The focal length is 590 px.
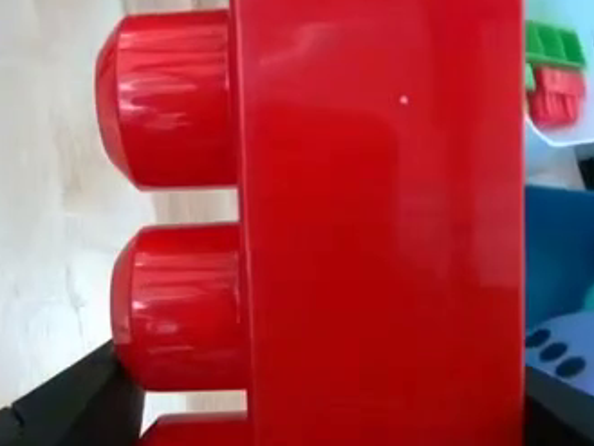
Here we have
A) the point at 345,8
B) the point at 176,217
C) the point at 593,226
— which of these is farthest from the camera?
the point at 593,226

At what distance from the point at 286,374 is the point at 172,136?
0.117 ft

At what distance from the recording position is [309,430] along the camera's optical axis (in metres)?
0.076

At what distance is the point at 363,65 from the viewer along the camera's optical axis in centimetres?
7.5

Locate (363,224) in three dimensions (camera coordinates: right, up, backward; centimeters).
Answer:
(0.8, 0.0, -7.5)

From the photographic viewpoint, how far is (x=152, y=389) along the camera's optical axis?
3.37 inches

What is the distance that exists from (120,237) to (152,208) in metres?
0.023

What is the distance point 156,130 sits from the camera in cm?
8.0

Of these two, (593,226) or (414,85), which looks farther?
(593,226)

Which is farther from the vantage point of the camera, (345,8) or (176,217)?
(176,217)

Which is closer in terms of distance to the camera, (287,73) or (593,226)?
(287,73)

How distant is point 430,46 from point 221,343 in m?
0.047

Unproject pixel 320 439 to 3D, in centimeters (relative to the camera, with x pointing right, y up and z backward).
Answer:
(0.3, -2.8, -7.6)

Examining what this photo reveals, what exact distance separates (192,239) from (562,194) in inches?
13.73

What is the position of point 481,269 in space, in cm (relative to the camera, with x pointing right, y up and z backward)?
(2.3, -0.6, -7.7)

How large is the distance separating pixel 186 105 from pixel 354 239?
0.029 m

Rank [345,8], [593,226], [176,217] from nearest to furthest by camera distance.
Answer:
[345,8]
[176,217]
[593,226]

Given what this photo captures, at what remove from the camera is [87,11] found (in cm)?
29.2

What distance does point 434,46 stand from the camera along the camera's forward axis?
0.246 ft

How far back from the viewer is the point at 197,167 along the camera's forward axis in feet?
0.273

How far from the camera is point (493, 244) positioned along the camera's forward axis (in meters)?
0.077

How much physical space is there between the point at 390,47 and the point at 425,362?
1.56 inches

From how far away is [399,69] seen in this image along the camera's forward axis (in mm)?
75
